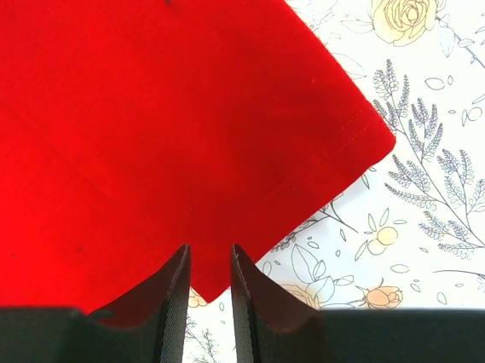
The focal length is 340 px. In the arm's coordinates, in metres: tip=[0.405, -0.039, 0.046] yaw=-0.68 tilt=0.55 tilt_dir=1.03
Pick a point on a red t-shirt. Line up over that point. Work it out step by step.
Red t-shirt: pixel (116, 132)
Where the gripper would land: (214, 227)
Offset right in the image ≈ -0.048 m
Offset up in the image ≈ 0.048 m
Image right, in the arm's axes = (cos(yaw), sin(yaw)) = (cos(-0.68), sin(-0.68)) = (0.778, -0.629)
Image up, in the arm's axes = (-sin(yaw), cos(yaw)) = (0.629, 0.778)
Move = offset right · image right + offset up · image up = -0.048 · (0.778, -0.629) + 0.048 · (0.629, 0.778) = (-0.007, 0.068) m
Target = tip + move = (0.405, -0.039) + (-0.007, 0.068) = (0.398, 0.029) m
Distance to move = √((-0.007)² + 0.068²) = 0.068 m
Already lined up (within 0.02 m)? 0.068 ≥ 0.02, so no
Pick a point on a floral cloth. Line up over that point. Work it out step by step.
Floral cloth: pixel (398, 242)
Where the gripper would land: (214, 227)
Offset right in the image ≈ 0.097 m
Offset up in the image ≈ -0.007 m
Image right, in the arm's axes = (cos(yaw), sin(yaw)) = (cos(-0.68), sin(-0.68)) = (0.778, -0.629)
Image up, in the arm's axes = (-sin(yaw), cos(yaw)) = (0.629, 0.778)
Move = offset right · image right + offset up · image up = 0.097 · (0.778, -0.629) + (-0.007) · (0.629, 0.778) = (0.071, -0.066) m
Target = tip + move = (0.405, -0.039) + (0.071, -0.066) = (0.476, -0.105) m
Distance to move = √(0.071² + (-0.066)²) = 0.097 m
Already lined up (within 0.02 m)? 0.097 ≥ 0.02, so no
